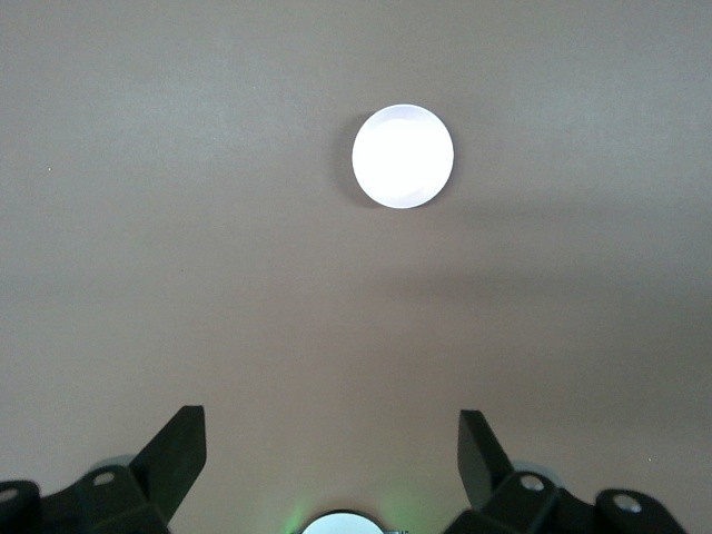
camera range to the pink bowl at (x=403, y=156): 54.0 cm.
Distance (pixel (x=674, y=514), the pink bowl at (x=403, y=156)): 71.9 cm.
deeper of pixel (x=353, y=39) and pixel (x=674, y=514): Pixel (x=674, y=514).
